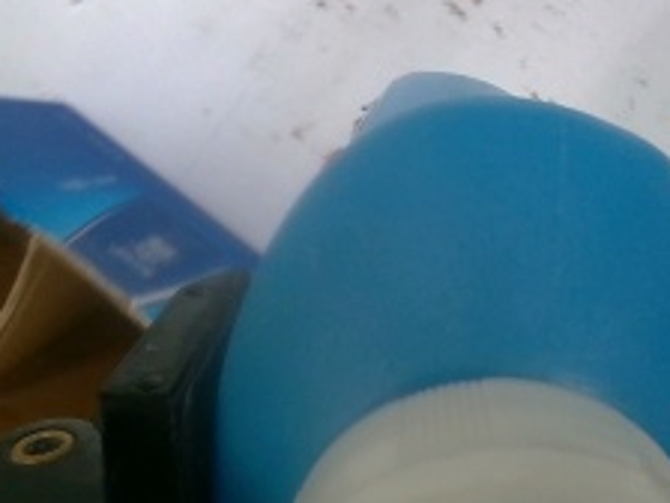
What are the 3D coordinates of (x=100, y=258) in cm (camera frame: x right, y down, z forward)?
(-9.8, 0.3, 27.5)

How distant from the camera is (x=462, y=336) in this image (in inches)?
2.48

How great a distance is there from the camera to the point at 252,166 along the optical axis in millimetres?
413

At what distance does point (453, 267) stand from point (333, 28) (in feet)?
1.15

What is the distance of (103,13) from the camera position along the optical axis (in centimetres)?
40.5

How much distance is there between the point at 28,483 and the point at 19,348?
0.28 metres

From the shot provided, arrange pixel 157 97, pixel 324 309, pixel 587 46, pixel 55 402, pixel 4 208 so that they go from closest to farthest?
1. pixel 324 309
2. pixel 4 208
3. pixel 55 402
4. pixel 587 46
5. pixel 157 97

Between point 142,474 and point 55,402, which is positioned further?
point 55,402

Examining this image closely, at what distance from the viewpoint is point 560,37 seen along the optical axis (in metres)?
0.37

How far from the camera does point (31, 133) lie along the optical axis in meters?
0.34

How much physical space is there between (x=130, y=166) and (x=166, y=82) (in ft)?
0.19

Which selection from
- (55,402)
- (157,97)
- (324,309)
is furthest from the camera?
(157,97)

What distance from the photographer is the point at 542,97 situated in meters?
0.38

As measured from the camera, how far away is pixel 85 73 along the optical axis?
41.4 cm

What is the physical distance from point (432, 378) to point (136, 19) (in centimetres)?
39.5

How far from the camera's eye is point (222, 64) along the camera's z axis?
1.319 feet

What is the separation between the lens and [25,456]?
2.68 inches

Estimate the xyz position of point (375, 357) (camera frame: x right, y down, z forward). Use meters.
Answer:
(0.004, 0.011, 0.064)

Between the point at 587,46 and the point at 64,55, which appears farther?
the point at 64,55

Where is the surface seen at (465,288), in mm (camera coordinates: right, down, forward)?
(13, 4, 64)

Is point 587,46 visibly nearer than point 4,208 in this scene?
No

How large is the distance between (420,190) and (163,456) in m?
0.04
